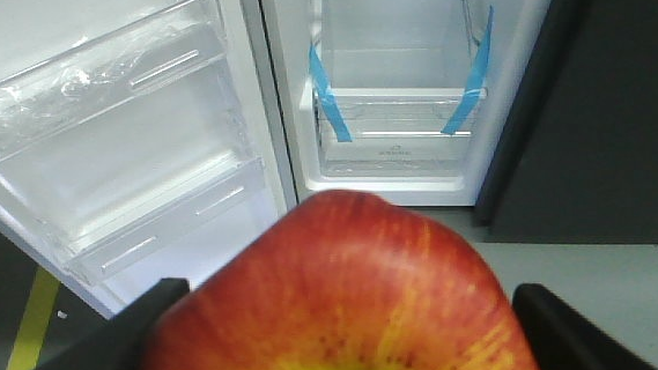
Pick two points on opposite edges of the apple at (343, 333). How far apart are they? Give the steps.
Actual size: about 5.8 cm
Edges: (155, 333), (522, 333)
Size in the image = 522 - 155 = 367 px
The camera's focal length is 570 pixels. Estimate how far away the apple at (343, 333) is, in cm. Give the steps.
Depth = focal length * actual size / size in the image = 570 * 5.8 / 367 = 9.0 cm
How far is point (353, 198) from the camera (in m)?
0.104
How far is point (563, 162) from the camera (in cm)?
93.3
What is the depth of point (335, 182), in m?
1.169
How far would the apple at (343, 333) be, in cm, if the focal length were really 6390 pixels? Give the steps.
Depth = focal length * actual size / size in the image = 6390 * 5.8 / 367 = 101.0 cm
